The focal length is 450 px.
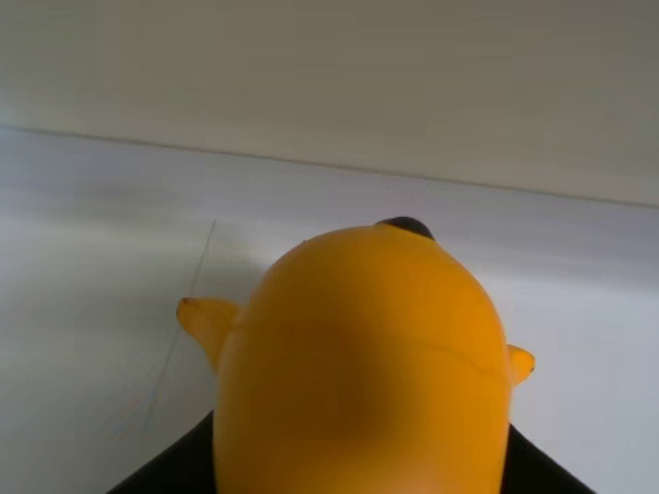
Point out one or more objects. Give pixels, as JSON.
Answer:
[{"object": "round orange-yellow toy", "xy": [365, 371]}]

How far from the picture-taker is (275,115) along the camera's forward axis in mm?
224

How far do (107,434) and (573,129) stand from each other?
0.775 feet

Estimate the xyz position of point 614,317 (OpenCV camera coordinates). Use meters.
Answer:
(0.128, 0.032, 0.199)

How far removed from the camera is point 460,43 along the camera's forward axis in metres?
0.18

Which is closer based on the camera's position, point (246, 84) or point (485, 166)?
point (246, 84)

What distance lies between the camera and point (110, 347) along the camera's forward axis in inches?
6.94

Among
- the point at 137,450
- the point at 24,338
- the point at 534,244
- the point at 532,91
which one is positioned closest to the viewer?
the point at 137,450

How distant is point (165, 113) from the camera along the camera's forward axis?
230 millimetres

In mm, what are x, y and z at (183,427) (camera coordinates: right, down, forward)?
(-53, 65, 160)

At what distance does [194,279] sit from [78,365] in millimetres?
56

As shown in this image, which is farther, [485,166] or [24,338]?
[485,166]

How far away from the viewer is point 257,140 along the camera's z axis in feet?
0.78

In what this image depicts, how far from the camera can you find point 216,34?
19.5 centimetres

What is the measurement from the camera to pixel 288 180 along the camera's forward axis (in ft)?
0.78

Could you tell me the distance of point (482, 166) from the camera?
0.23 m

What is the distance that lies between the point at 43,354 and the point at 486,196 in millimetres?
219

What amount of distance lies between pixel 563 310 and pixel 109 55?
241 millimetres
